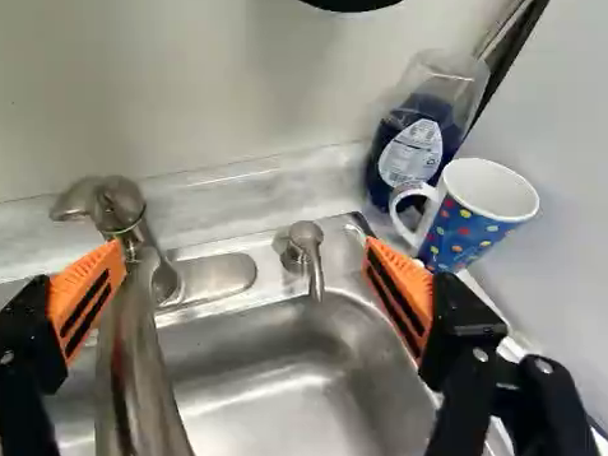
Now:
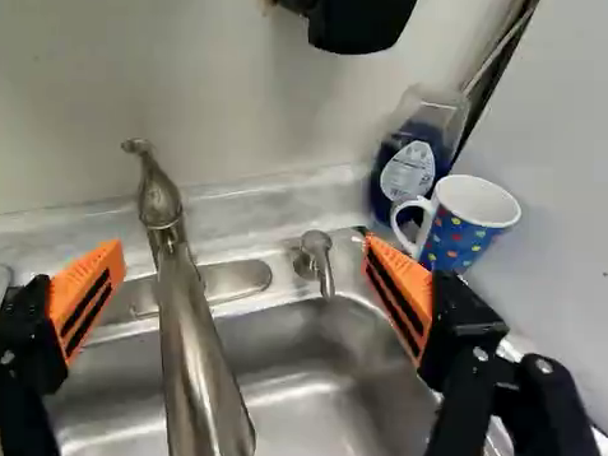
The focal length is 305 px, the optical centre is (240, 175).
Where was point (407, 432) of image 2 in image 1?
[400, 433]
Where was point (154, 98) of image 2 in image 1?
[108, 73]
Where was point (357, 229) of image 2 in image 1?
[351, 216]
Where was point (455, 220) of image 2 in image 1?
[464, 213]
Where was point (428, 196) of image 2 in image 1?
[433, 183]
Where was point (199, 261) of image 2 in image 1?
[176, 256]
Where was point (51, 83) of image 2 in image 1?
out of view
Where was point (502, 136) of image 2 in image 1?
[522, 114]
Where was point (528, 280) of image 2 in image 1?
[540, 277]
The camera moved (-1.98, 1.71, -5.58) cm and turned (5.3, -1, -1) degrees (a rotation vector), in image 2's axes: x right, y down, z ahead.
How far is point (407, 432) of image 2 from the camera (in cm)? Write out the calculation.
Same point in image 1: (400, 433)
Lens distortion: small
With the camera's turn undone = (400, 433) rotated by (-5.3, 1, 1) degrees = (417, 492)
Shift in y = 492 - 432 = 60 px
Pixels from centre = 492 - 175 = 317 px
Depth = (focal length * move down - pixels from centre * move ahead) / shift = (305 * 1.71 - 317 * (-5.58)) / 60 = (521.55 - (-1768.86)) / 60 = 2290.41 / 60 = 38.2 cm
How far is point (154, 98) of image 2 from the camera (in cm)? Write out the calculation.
Same point in image 1: (108, 73)
Lens distortion: small
With the camera's turn undone = (108, 73) rotated by (-5.3, 1, 1) degrees = (119, 102)
Shift in x = 119 - 154 = -35 px
Pixels from centre = 119 - 240 = -121 px
Depth = (focal length * move right - pixels from centre * move ahead) / shift = (305 * (-1.98) - (-121) * (-5.58)) / (-35) = (-603.9 - 675.18) / (-35) = -1279.08 / (-35) = 36.5 cm
